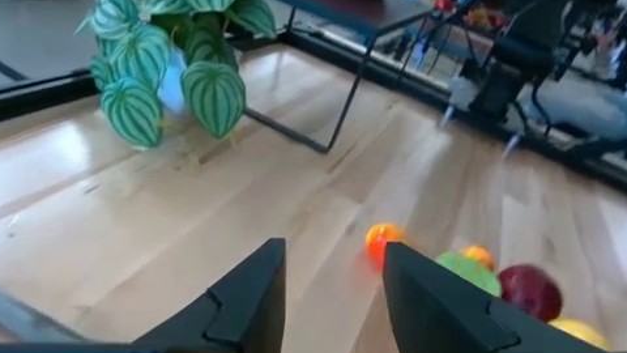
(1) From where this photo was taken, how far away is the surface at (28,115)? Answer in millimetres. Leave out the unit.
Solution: 346
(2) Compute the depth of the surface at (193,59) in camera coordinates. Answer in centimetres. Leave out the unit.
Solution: 36.0
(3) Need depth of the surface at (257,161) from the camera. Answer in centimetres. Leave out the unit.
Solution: 40.5
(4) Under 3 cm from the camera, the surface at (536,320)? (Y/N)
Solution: N
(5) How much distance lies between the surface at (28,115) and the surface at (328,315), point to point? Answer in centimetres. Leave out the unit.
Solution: 29.7
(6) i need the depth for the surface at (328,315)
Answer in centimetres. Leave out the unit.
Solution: 27.2
